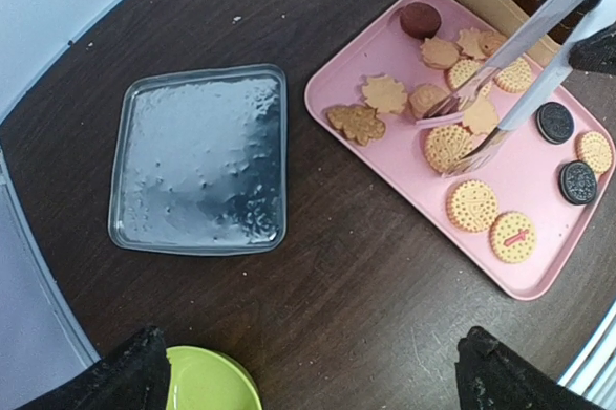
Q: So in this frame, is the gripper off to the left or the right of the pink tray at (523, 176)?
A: Left
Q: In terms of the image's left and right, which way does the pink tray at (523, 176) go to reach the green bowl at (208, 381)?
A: Left
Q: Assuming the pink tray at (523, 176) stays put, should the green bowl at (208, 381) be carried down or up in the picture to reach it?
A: Up
